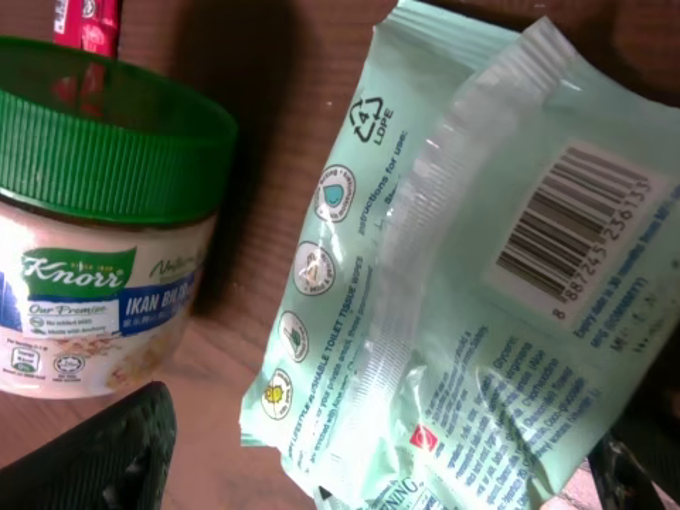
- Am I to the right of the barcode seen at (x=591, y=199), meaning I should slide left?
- No.
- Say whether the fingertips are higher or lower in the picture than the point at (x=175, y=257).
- Lower.
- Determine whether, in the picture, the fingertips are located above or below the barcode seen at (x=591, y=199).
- Below.
